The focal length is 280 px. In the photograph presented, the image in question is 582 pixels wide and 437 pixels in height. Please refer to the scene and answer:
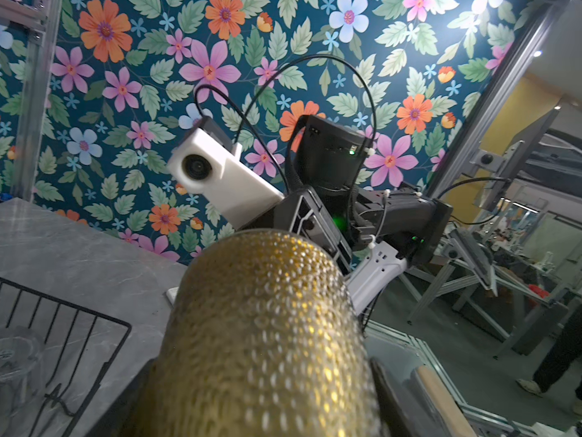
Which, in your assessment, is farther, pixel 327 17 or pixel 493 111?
pixel 493 111

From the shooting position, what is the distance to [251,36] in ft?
2.071

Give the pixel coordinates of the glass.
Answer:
(264, 330)

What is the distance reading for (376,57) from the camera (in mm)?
673

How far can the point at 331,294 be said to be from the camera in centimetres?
9.3

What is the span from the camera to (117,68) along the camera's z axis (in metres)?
0.625

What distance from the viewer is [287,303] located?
8.1cm

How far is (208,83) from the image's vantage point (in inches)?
25.79

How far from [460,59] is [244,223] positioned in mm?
730

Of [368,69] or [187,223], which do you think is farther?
[187,223]

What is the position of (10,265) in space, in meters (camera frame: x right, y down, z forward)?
(-0.535, 0.085, 0.484)

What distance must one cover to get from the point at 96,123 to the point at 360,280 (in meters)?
0.711

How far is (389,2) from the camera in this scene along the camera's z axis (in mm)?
637

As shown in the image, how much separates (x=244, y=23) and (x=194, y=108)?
0.706ft

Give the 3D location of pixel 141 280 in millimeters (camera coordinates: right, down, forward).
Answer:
(-350, 134, 620)

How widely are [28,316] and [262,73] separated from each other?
25.47 inches

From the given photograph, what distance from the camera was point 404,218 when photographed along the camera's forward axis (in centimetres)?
39.0

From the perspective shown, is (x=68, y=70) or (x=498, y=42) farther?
(x=498, y=42)
